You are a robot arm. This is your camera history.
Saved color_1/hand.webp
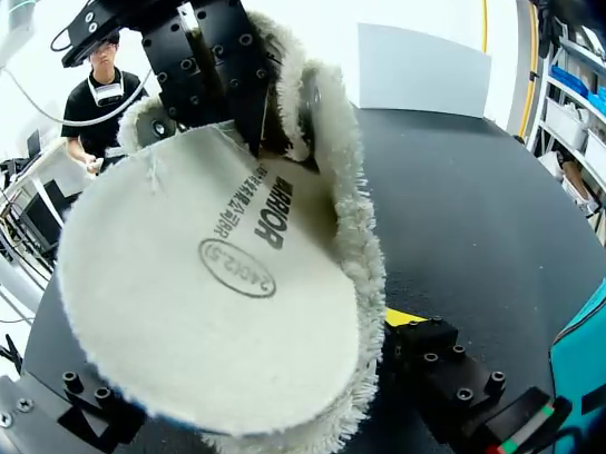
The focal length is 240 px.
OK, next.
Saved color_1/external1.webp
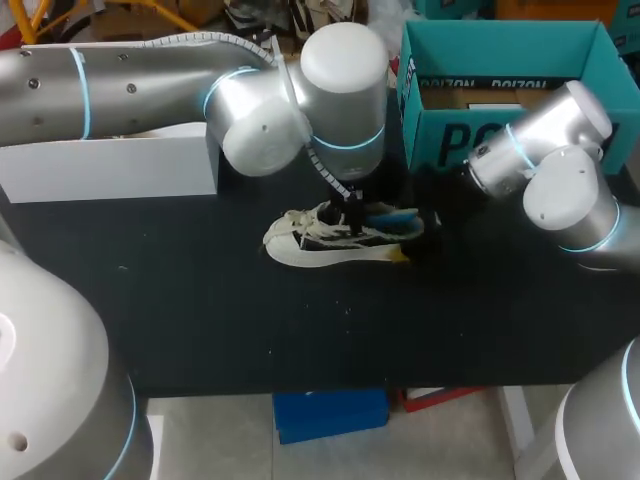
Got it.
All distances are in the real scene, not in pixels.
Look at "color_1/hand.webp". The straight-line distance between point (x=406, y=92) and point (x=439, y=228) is 28 cm.
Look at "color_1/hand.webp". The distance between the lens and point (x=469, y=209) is 16 cm.
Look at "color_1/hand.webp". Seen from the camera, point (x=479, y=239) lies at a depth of 14 cm.
